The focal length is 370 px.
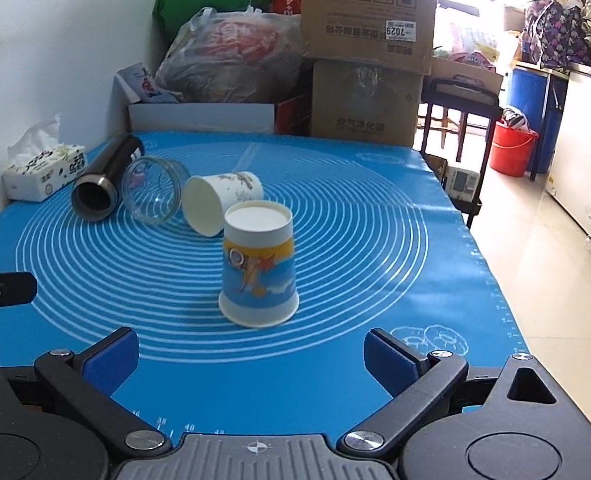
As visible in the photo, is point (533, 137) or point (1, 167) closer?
point (1, 167)

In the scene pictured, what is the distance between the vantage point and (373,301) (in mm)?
340

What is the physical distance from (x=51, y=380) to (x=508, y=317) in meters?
0.373

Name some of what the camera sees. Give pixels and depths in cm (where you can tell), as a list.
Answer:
- black flask [105,186]: 41.4 cm
- clear glass [154,191]
- blue mat [358,245]: 42.1 cm
- tiled floor [557,270]: 123.5 cm
- white paper cup [219,201]

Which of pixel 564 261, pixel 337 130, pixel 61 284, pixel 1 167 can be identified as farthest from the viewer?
pixel 564 261

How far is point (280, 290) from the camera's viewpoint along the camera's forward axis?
11.56 inches

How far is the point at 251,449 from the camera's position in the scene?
55 millimetres

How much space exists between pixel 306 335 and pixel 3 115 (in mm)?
579

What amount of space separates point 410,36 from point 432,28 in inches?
1.99

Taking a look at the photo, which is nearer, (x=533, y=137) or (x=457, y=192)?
(x=457, y=192)

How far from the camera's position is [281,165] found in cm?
62.7

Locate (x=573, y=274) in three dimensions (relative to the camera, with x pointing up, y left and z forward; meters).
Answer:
(-0.134, -1.155, 1.216)

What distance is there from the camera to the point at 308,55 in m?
0.683

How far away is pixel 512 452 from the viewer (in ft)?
0.161

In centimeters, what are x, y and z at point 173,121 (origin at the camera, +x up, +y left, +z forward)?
(27.8, 27.9, 80.5)

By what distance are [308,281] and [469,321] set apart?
0.162 meters

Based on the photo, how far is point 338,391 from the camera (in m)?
0.250

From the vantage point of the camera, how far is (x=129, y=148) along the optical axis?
526mm
